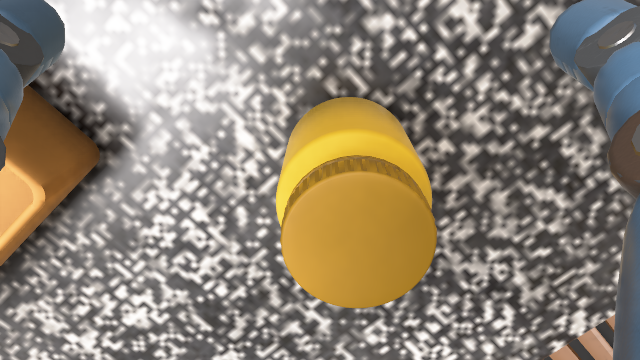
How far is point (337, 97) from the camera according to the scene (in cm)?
23.0

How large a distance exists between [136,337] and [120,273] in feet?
0.144

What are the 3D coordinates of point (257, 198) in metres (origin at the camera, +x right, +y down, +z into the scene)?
(-0.032, 0.010, 0.250)

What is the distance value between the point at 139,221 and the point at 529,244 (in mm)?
207

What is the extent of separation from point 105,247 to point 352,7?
17.9cm

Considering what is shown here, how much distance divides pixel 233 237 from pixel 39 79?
0.120 meters

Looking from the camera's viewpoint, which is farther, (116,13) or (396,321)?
(396,321)

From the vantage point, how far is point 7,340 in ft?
0.940

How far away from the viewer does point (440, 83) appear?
0.227 m

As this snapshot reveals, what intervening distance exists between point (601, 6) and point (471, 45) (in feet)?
0.328

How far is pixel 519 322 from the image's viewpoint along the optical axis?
0.909ft

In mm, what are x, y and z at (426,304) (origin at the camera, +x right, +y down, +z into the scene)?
(60, 70, 273)

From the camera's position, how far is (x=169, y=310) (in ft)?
0.909

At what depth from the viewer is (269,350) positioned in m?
0.287

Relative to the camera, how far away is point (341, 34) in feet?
0.720

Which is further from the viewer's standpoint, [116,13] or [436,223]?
[436,223]

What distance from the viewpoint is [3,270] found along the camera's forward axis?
0.881 ft

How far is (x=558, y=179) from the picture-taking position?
244 millimetres

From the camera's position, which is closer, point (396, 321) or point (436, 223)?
point (436, 223)

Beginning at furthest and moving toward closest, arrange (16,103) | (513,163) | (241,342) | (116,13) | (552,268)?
(241,342)
(552,268)
(513,163)
(116,13)
(16,103)

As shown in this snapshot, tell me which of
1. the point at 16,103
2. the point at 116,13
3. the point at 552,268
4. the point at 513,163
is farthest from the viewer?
the point at 552,268

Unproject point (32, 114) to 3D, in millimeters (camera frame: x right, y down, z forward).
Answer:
(-127, -29, 215)

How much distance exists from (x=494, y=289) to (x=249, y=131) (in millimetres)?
159
